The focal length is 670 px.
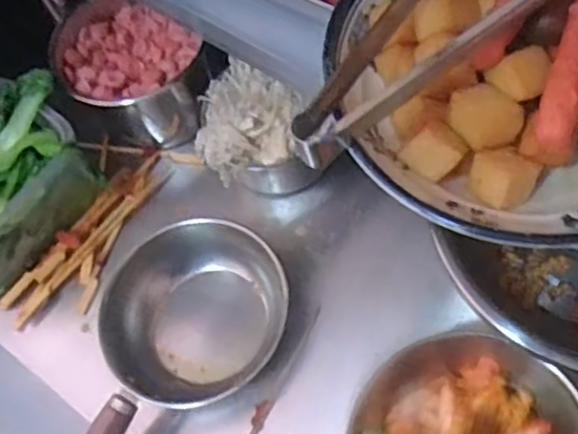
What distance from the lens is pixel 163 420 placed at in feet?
2.10

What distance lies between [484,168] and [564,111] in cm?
5.0

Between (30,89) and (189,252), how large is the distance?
0.21 metres

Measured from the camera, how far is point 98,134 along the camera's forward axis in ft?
2.38

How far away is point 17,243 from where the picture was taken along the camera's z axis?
64.5 centimetres

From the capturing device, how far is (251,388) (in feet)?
2.09

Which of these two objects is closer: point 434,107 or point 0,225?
point 434,107

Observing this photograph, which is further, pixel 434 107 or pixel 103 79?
pixel 103 79

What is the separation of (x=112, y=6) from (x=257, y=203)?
26.5 cm

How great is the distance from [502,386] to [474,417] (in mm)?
34

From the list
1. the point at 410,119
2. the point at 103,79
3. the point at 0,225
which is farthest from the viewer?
the point at 103,79

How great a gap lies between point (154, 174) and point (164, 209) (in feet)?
0.14

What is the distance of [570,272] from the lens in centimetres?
58.3

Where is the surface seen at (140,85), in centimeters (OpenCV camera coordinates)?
(-14.4, -12.9, 66.1)

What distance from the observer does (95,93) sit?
65.8 cm

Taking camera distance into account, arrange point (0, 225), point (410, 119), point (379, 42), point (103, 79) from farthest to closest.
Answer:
1. point (103, 79)
2. point (0, 225)
3. point (410, 119)
4. point (379, 42)

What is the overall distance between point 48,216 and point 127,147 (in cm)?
11.3

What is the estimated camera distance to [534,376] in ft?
1.77

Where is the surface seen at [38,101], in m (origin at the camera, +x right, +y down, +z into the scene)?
(-0.232, -0.108, 0.642)

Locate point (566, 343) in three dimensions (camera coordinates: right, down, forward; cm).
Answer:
(24.0, 11.0, 56.1)

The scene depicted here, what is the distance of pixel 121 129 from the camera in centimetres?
73.3

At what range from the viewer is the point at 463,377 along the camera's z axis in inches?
21.13
